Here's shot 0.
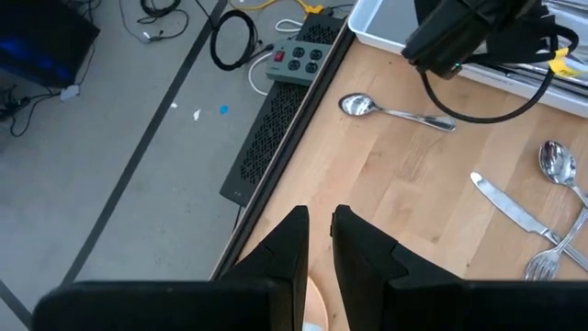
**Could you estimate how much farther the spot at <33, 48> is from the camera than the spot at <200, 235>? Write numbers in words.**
Twenty-seven centimetres

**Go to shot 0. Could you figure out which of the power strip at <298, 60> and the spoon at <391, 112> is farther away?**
The power strip

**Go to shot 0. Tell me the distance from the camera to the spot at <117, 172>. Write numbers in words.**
One hundred seventy-one centimetres

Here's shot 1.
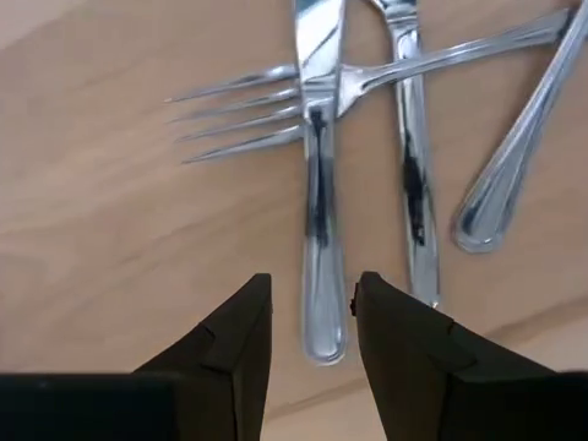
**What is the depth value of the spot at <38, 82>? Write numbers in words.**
Fifteen centimetres

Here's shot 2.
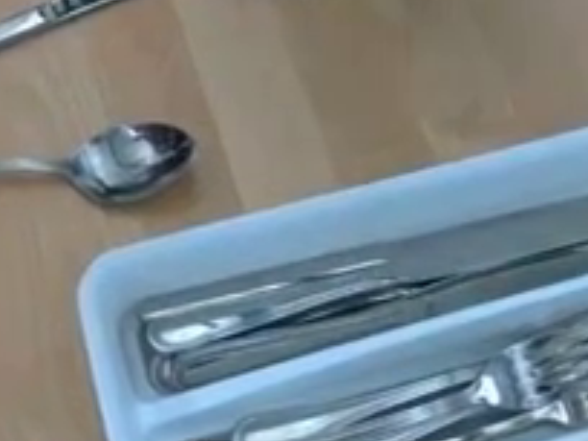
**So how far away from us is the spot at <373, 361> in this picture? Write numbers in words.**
Thirty-nine centimetres

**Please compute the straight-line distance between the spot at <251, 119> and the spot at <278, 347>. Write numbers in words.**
Twelve centimetres

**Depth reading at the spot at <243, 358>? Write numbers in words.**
Thirty-nine centimetres

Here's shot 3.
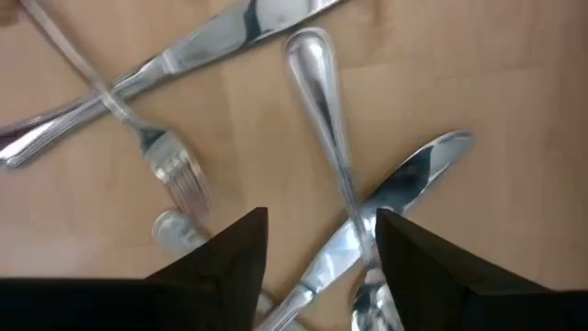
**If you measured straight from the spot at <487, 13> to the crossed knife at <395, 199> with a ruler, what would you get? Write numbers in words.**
Nine centimetres

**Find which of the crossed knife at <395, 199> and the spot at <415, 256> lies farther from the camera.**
The crossed knife at <395, 199>

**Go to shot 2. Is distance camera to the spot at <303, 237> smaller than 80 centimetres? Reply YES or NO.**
YES

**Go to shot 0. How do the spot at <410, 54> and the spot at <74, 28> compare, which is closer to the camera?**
The spot at <410, 54>

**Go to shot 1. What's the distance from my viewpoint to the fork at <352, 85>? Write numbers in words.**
Fifteen centimetres

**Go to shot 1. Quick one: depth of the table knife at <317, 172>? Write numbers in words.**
Sixteen centimetres

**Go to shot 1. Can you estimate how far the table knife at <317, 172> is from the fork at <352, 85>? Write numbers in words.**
Three centimetres

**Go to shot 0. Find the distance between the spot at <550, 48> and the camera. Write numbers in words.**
Thirty centimetres

